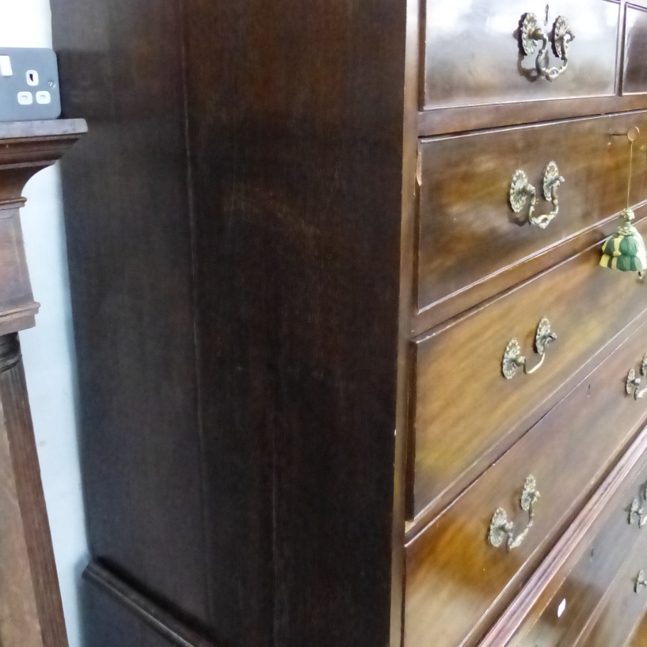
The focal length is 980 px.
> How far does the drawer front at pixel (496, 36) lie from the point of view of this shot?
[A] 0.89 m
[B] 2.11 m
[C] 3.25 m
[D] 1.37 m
D
